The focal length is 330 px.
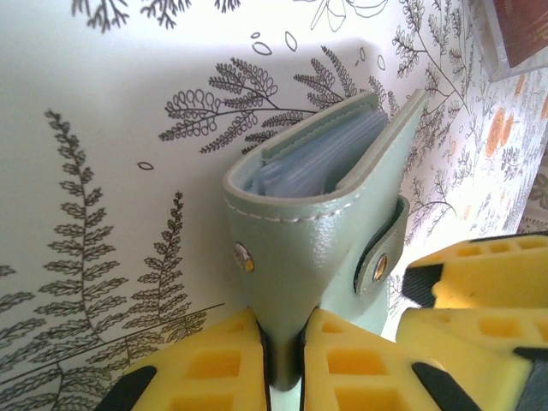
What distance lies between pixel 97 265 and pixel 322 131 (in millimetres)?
64

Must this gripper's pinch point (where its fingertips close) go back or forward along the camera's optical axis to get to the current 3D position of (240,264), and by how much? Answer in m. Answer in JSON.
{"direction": "back", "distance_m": 0.021}

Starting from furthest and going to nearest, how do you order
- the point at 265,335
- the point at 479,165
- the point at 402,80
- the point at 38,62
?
the point at 479,165
the point at 402,80
the point at 265,335
the point at 38,62

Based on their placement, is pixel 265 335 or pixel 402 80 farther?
pixel 402 80

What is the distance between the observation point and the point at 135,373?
0.06 m

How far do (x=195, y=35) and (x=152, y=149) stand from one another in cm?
2.5

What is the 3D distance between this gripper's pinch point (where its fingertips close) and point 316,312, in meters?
0.01

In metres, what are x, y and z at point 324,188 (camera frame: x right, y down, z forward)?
(0.012, -0.004, 0.086)

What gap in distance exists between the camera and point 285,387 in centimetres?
8.4

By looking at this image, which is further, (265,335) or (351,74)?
(351,74)

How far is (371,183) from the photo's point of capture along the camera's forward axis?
0.08 meters

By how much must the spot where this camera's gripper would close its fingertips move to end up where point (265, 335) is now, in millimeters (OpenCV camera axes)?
(-4, -4, -15)

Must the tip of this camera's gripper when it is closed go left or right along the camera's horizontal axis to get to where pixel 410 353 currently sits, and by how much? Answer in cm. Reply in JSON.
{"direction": "right", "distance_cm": 2.5}

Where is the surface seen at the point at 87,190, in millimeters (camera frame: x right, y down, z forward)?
(-35, -3, 61)

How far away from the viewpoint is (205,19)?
0.222 feet

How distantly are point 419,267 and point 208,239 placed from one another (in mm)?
101

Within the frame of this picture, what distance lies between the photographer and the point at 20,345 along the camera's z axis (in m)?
0.06

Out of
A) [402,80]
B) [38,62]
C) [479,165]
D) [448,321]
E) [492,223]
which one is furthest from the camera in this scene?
[492,223]

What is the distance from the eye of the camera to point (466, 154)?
0.737 ft

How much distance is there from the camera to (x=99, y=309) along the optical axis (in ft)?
0.23

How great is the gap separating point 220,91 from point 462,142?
189mm

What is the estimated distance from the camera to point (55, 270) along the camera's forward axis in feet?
0.20

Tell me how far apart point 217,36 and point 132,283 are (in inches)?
2.22

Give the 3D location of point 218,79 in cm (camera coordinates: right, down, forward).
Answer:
(-1.3, -2.8, 7.4)

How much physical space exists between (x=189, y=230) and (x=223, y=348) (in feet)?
0.09

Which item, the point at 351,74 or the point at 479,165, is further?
the point at 479,165

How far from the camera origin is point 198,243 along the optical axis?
0.271 ft
